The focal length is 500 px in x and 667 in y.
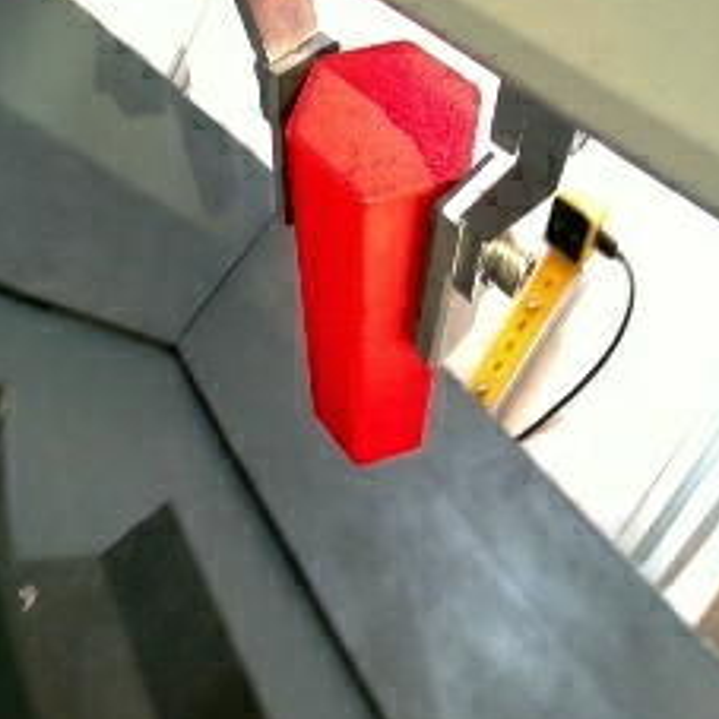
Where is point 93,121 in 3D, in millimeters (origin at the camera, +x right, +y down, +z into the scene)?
(-231, -155, 418)

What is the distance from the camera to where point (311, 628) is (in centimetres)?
33.9

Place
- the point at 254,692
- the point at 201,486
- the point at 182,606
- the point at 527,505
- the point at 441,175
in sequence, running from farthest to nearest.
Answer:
the point at 527,505 > the point at 201,486 > the point at 182,606 > the point at 254,692 > the point at 441,175

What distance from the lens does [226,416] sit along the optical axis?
433mm

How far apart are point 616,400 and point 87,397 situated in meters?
0.46

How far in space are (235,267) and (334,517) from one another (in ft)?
0.87

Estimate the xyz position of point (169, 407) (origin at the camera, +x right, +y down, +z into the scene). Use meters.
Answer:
(-0.161, 0.030, 0.412)

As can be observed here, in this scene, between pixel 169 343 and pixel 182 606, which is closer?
pixel 182 606

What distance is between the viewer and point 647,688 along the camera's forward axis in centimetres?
32.7

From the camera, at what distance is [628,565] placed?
1.232 feet

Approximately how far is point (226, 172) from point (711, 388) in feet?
1.63

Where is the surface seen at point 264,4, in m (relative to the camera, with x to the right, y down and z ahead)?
(-0.023, -0.065, 0.119)

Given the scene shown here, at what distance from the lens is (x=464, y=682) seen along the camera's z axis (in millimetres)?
323

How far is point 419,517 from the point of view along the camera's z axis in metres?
0.39

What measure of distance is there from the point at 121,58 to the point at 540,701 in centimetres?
51.4

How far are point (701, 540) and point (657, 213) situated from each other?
0.767 ft

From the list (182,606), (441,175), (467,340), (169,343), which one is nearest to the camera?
(441,175)

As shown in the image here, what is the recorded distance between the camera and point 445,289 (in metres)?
0.12

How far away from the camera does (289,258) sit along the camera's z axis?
1.831 feet

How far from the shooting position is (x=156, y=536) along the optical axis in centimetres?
25.3

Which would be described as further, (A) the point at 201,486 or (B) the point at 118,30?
(B) the point at 118,30

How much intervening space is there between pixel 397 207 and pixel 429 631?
283mm

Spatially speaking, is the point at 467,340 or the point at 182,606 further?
the point at 467,340
